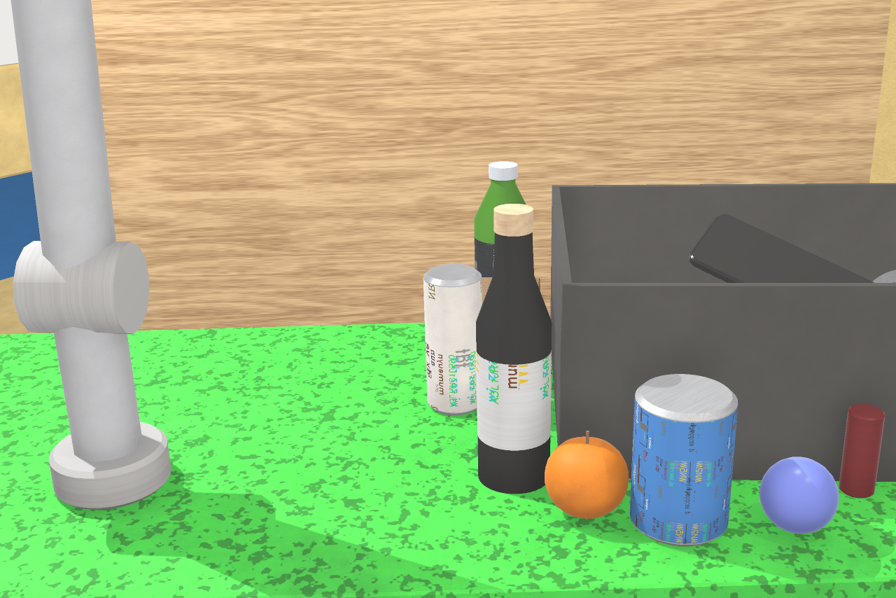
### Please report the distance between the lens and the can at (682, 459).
76.3 cm

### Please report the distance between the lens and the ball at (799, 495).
77.6 cm

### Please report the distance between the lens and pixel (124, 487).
85.5 cm

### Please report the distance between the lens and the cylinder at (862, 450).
83.3 cm

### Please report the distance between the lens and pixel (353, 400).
103.2 cm

